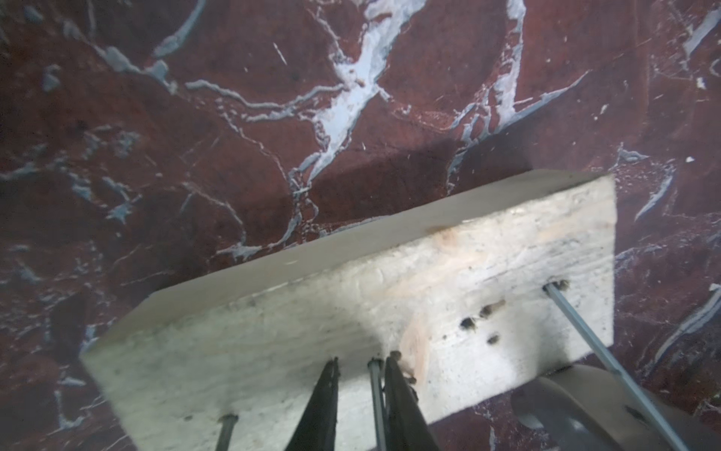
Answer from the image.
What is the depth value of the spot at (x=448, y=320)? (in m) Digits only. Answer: 0.097
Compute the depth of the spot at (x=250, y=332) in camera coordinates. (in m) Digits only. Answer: 0.087
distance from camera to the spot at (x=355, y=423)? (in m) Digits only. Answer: 0.102
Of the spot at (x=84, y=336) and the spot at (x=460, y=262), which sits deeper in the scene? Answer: spot at (x=84, y=336)
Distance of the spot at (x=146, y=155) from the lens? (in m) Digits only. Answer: 0.105
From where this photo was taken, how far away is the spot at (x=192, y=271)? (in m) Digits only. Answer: 0.119
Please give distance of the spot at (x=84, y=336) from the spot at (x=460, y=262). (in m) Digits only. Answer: 0.171
